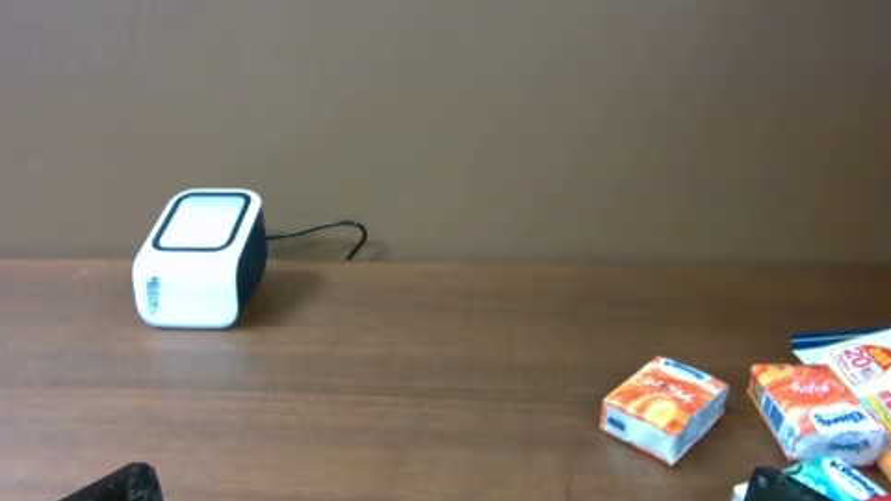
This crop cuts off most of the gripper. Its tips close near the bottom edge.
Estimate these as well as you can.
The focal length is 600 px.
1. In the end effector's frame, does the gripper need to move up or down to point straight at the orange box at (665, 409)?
Down
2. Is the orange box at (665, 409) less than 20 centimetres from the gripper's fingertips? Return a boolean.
False
